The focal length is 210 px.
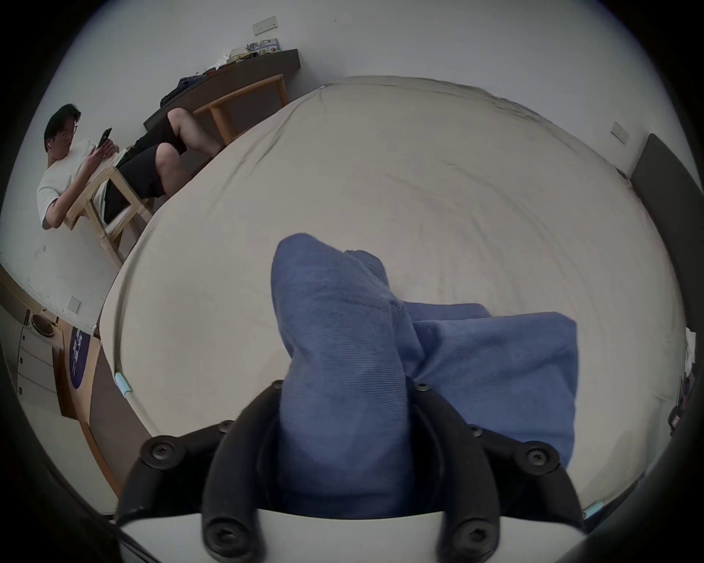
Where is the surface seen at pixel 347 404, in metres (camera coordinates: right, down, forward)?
(-0.002, 0.059, 0.089)

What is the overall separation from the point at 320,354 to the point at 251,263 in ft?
0.491

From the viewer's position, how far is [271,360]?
0.516ft

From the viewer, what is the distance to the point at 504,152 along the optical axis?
0.289m

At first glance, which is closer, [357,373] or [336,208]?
[357,373]

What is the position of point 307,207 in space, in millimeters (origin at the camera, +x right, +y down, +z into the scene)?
(-54, -90, 236)

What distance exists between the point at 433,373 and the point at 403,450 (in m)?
0.069

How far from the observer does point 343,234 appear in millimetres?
211

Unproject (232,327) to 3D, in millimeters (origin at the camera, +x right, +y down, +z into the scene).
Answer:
(-113, 42, 174)

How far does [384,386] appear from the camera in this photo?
3.89 inches

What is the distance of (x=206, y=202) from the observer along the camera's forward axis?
0.915ft

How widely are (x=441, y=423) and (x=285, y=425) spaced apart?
7.8 cm

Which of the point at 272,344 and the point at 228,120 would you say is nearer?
the point at 272,344

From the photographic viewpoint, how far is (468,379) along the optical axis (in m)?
0.140

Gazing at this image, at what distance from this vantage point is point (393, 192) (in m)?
0.236

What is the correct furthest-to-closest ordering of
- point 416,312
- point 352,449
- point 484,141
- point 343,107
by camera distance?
point 343,107
point 484,141
point 416,312
point 352,449

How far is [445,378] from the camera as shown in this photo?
0.142m

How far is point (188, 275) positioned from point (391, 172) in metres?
0.299

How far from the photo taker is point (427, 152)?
0.281 metres

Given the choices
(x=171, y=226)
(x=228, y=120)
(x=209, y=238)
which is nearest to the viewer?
(x=209, y=238)

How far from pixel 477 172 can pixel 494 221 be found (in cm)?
10.7

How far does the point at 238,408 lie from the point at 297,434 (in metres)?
0.092

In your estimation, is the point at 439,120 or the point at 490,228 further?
the point at 439,120
